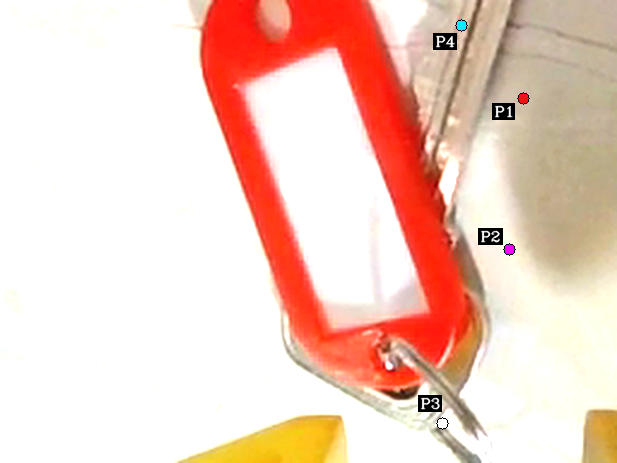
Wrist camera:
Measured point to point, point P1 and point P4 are 1 cm apart.
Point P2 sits 10 cm from the camera.
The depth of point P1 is 9 cm.
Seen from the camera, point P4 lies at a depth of 9 cm.
